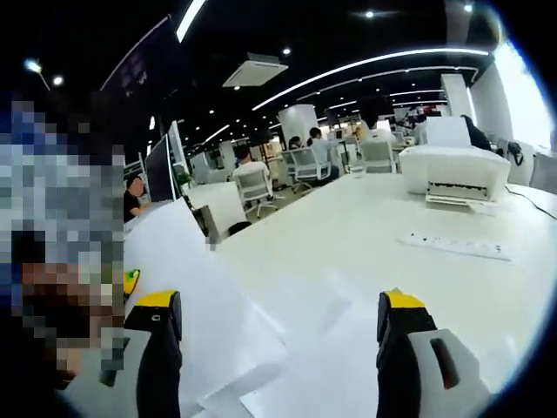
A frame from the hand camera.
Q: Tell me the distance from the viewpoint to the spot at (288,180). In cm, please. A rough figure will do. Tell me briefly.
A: It's about 416 cm away.
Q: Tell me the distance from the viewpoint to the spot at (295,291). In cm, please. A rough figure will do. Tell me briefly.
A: It's about 28 cm away.
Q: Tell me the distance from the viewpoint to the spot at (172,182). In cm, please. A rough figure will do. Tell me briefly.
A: It's about 52 cm away.
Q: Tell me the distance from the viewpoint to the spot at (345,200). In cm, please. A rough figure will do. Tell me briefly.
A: It's about 61 cm away.
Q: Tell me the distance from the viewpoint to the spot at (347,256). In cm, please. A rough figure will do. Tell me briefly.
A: It's about 33 cm away.
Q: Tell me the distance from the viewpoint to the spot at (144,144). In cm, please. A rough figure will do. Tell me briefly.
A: It's about 366 cm away.
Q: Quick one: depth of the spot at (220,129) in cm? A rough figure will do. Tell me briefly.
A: Somewhere near 480 cm.
